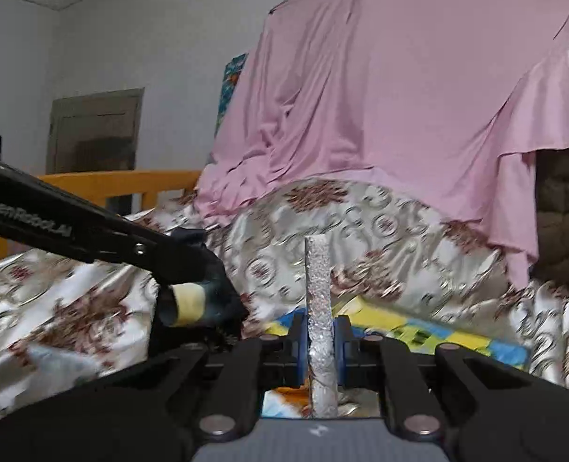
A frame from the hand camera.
**Question:** What's the distance from my viewpoint to the point at (220,77)?
**Answer:** 136.0 cm

**Question:** How far into the scene is the point at (68,177), counting from the camera?
**Answer:** 59.6 cm

**Question:** I'd like to know the distance between the point at (68,177) and the point at (103,84).
**Answer:** 136.9 cm

**Question:** What's the range from the camera to the point at (31,311)?
**Answer:** 33.2 cm

**Question:** Between the point at (421,317) and the point at (65,83), which is nearer the lens?
**Answer:** The point at (421,317)

**Question:** What distance is the point at (103,84) from the camera at?
**Answer:** 162.4 cm

